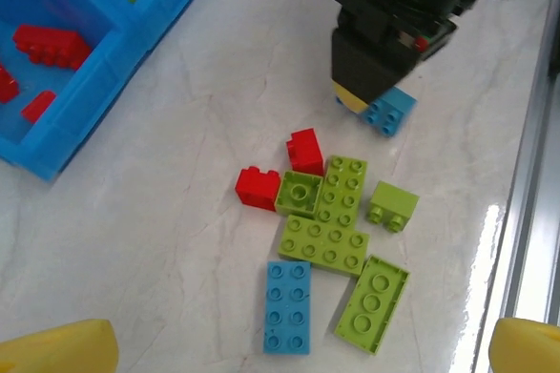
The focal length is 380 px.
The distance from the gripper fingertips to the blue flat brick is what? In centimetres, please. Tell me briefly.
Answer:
approx 17.5cm
